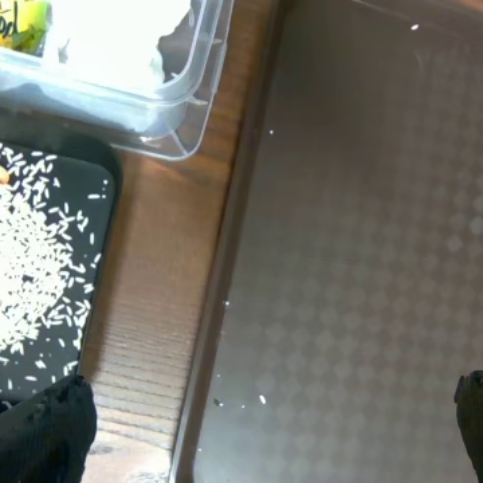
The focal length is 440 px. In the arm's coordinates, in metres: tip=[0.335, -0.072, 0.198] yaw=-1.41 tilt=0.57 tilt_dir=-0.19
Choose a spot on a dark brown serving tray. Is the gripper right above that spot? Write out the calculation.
Dark brown serving tray: pixel (379, 295)
Where the gripper would land: (204, 314)
Gap right in the picture ≈ 0.126 m
Gap up in the picture ≈ 0.014 m
Picture right, in the arm's axes = (cos(yaw), sin(yaw)) = (cos(-1.41), sin(-1.41)) = (0.160, -0.987)
Picture up, in the arm's axes = (-sin(yaw), cos(yaw)) = (0.987, 0.160)
Move = gap right × picture right + gap up × picture up = 0.126 × (0.160, -0.987) + 0.014 × (0.987, 0.160) = (0.034, -0.122) m
Target = tip + move = (0.335, -0.072) + (0.034, -0.122) = (0.369, -0.194) m
Length of the move = √(0.034² + (-0.122)²) = 0.127 m
Lined up (within 0.02 m)? 0.127 ≥ 0.02, so no
